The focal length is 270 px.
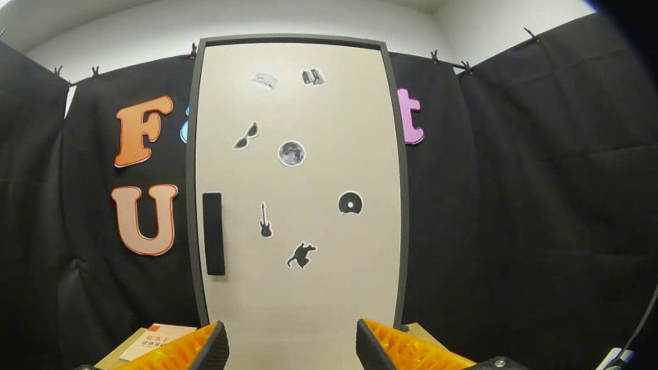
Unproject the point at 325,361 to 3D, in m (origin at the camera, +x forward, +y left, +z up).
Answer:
(0.425, -0.007, -0.394)

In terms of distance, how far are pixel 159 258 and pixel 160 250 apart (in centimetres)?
4.3

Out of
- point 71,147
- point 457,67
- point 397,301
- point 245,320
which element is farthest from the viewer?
point 457,67

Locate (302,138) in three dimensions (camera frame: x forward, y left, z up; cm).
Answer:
(46.2, 4.4, 9.3)

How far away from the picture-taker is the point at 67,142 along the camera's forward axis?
82.8 centimetres

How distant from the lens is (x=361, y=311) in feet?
1.48

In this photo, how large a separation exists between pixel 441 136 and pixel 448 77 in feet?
1.32

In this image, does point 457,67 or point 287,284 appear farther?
point 457,67

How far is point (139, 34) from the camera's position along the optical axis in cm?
102.2

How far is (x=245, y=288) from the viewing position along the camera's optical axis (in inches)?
16.35

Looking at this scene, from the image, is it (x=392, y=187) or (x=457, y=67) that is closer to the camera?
(x=392, y=187)

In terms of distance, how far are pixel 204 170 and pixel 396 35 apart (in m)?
1.49

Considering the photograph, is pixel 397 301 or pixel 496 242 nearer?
pixel 397 301

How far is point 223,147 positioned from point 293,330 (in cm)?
39.8

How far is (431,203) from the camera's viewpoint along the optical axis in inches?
45.89

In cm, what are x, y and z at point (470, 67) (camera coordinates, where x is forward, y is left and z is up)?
(110.7, -73.0, 69.0)

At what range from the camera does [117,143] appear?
3.048 feet

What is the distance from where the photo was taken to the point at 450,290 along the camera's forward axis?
112.9 cm

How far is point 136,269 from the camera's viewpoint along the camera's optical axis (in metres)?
0.89

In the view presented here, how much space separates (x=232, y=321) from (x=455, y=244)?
42.39 inches

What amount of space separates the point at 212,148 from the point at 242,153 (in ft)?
0.18

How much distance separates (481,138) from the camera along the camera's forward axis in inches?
42.93

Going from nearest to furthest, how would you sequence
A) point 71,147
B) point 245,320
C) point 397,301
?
point 245,320 → point 397,301 → point 71,147
